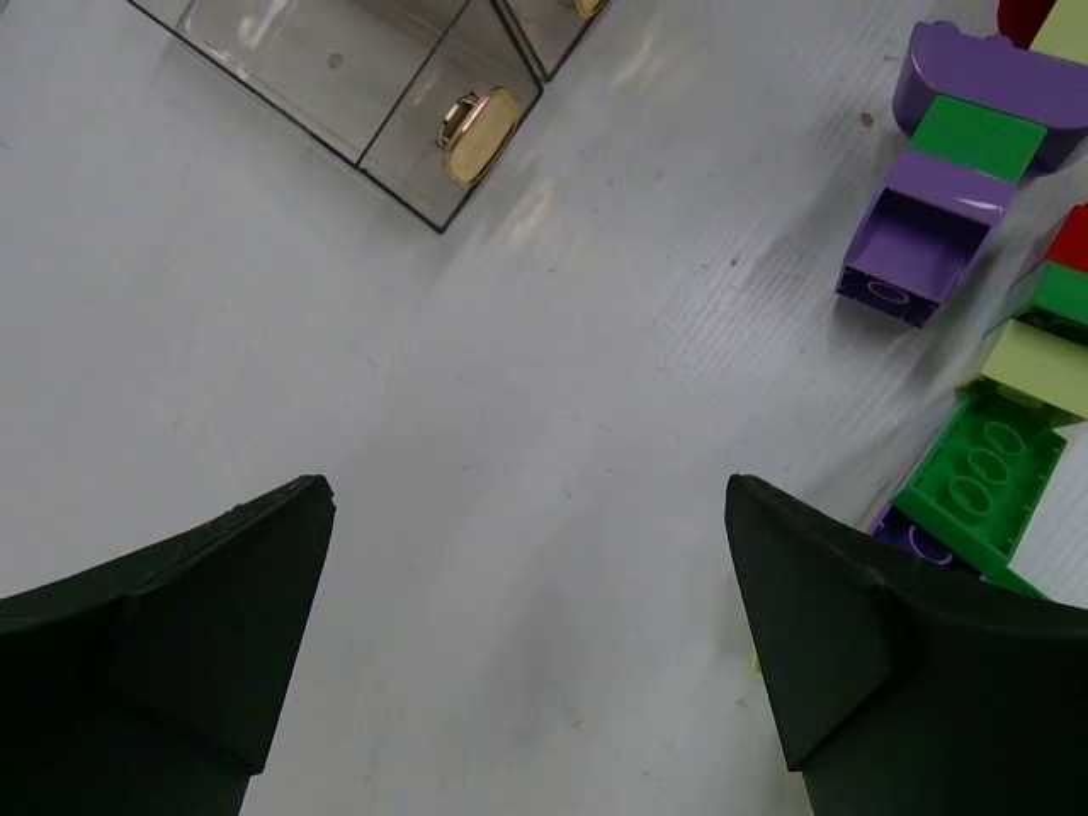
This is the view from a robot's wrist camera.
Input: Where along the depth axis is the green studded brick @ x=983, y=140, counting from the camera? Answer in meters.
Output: 0.191
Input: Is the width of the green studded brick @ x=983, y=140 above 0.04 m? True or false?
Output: false
